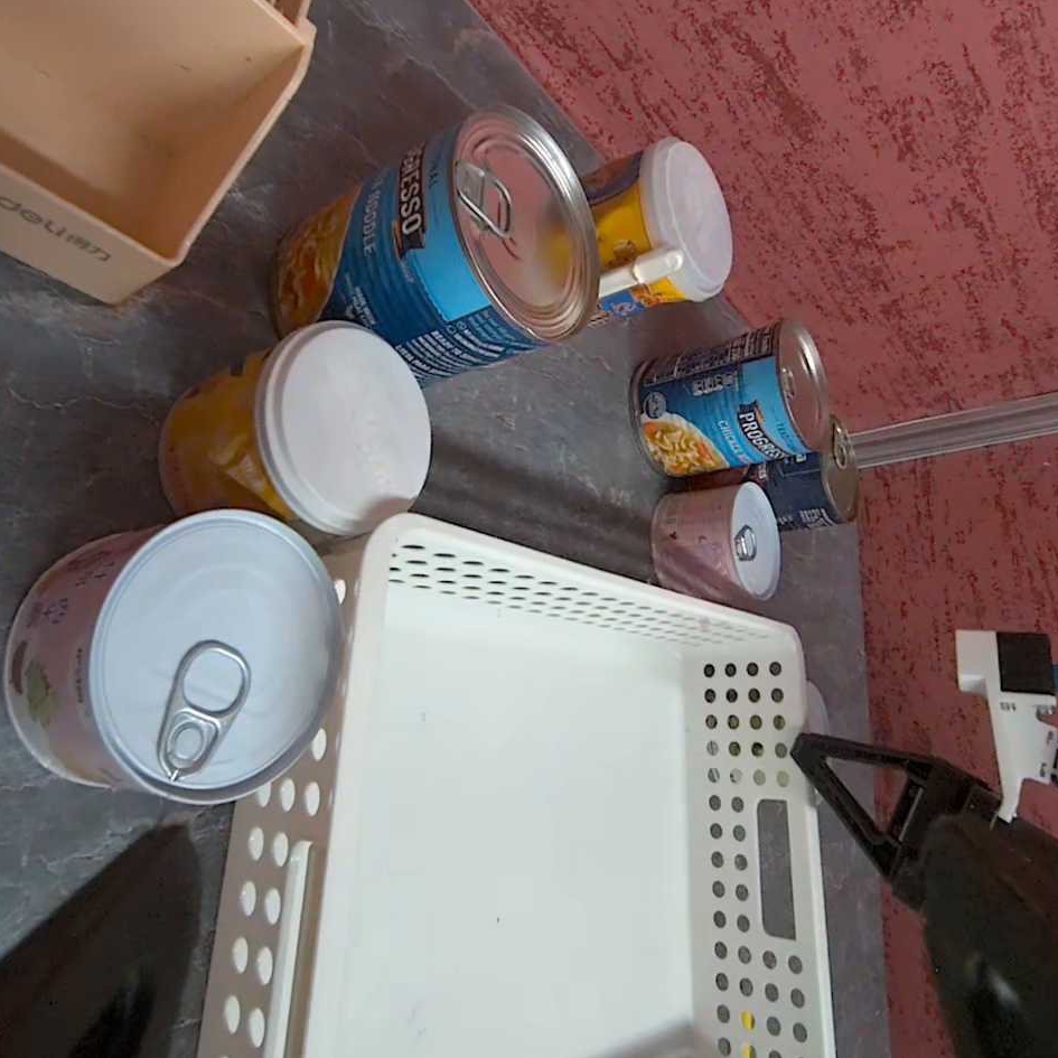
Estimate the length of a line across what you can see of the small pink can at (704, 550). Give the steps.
Physical size ~ 9.0 cm
Endpoints: (654, 558), (778, 539)
Size in the image = sqrt((778 - 654)**2 + (558 - 539)**2) = 125 px
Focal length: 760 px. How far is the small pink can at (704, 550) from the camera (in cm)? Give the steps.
Depth = focal length * physical size / size in the image = 760 * 9.0 / 125 = 54.7 cm
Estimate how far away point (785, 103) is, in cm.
55.3
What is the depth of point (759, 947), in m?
0.434
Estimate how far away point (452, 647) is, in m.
0.357
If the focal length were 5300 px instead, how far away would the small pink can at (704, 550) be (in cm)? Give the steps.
Depth = focal length * physical size / size in the image = 5300 * 9.0 / 125 = 381.6 cm
